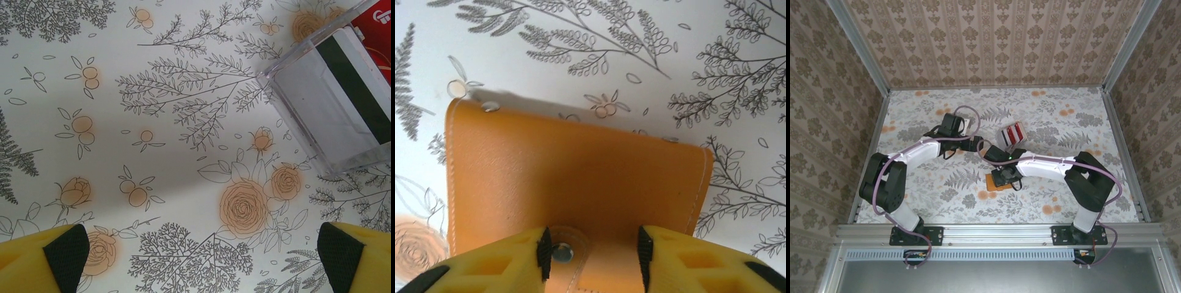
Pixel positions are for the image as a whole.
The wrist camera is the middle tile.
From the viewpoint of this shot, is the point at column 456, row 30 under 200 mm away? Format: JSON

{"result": true}

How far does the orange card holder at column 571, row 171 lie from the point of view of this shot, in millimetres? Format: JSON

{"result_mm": 94}

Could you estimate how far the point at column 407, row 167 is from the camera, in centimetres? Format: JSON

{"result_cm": 11.3}

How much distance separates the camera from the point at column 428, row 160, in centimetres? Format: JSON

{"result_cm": 11.1}

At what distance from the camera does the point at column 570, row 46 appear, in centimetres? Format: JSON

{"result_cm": 9.6}

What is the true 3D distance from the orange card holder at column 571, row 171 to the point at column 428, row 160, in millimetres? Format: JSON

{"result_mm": 72}

